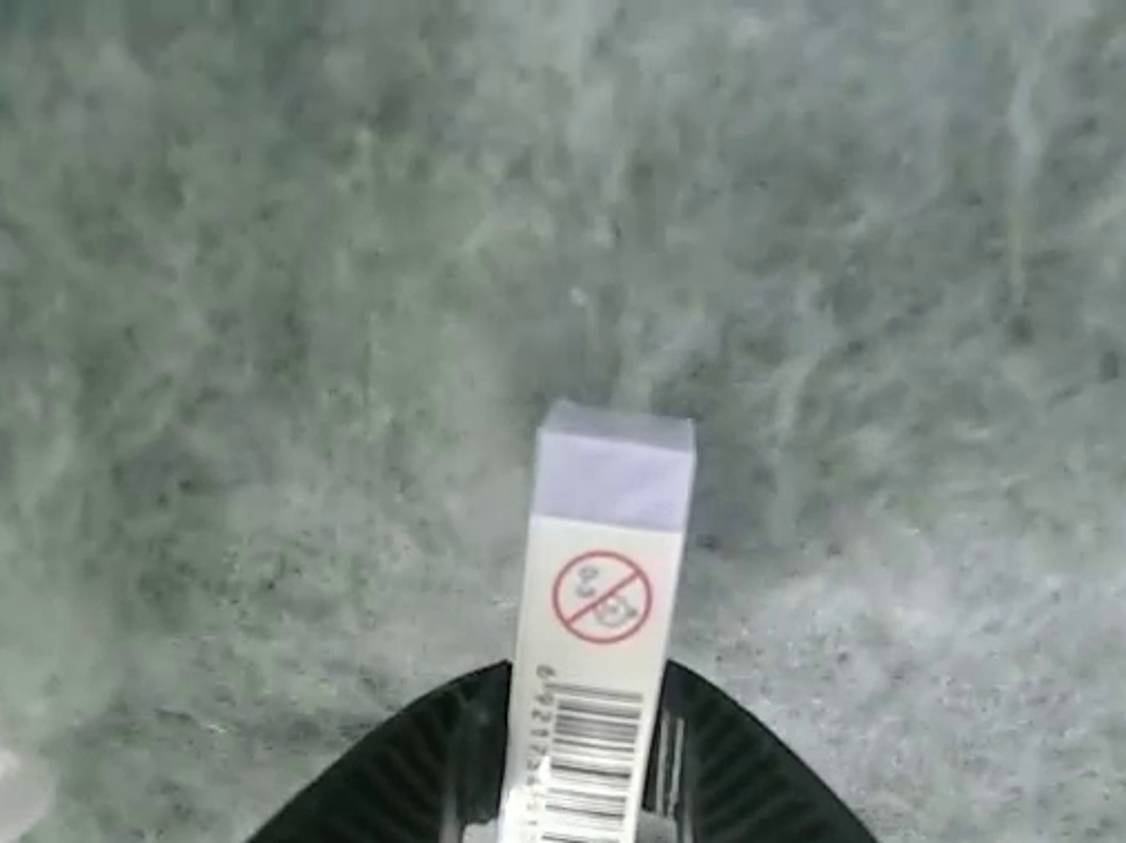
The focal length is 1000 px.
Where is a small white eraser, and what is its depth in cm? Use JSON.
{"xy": [613, 468], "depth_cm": 10.5}
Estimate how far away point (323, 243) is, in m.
0.110
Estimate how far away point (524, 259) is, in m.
0.111
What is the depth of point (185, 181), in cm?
10.6
